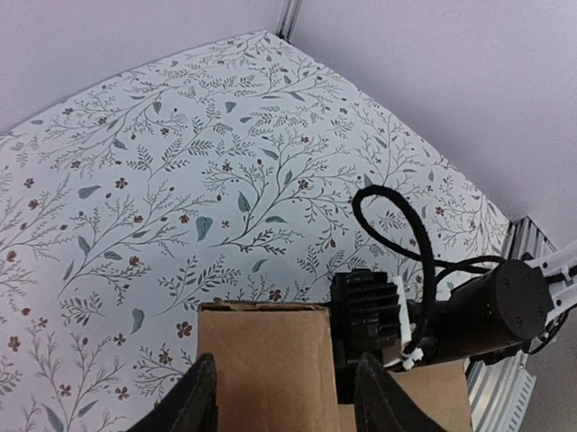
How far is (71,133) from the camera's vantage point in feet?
1.229

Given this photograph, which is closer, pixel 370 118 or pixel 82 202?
pixel 82 202

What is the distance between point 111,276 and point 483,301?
1.116 ft

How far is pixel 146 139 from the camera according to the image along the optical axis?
1.315 feet

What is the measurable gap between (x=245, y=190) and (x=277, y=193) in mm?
42

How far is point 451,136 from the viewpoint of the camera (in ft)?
1.905

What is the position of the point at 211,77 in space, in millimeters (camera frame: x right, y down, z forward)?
(-135, -242, 510)

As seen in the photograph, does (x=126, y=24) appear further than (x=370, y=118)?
No

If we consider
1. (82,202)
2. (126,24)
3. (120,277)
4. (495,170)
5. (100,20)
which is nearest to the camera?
(120,277)

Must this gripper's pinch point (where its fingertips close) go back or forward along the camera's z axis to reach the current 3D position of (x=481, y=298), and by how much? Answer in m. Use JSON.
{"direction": "forward", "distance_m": 0.073}

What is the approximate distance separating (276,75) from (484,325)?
543 mm

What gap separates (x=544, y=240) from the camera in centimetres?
51.5

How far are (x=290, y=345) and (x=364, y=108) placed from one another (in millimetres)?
534

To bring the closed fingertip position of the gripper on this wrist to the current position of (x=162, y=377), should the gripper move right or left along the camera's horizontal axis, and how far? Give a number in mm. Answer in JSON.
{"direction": "left", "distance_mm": 120}

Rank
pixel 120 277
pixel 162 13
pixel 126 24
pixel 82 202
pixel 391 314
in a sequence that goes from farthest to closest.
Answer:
pixel 162 13 → pixel 126 24 → pixel 82 202 → pixel 120 277 → pixel 391 314

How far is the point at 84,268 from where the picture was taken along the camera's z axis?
0.286 m

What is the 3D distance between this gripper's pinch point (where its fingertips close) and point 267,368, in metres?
0.031

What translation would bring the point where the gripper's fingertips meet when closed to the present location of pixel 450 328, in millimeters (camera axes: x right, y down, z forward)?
(121, 33, 101)

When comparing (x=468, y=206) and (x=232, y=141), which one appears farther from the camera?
(x=468, y=206)

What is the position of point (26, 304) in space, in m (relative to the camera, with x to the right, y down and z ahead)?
(-0.284, 0.102, 0.243)

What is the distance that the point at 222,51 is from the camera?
0.568 m

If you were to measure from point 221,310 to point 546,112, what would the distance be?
24.67 inches

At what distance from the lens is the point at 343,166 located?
18.13 inches

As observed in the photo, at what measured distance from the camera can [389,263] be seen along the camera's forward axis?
0.387 meters

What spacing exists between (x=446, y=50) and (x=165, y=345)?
66.0 centimetres

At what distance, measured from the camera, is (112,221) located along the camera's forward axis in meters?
0.324

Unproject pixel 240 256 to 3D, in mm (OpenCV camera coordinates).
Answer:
(-52, 50, 344)
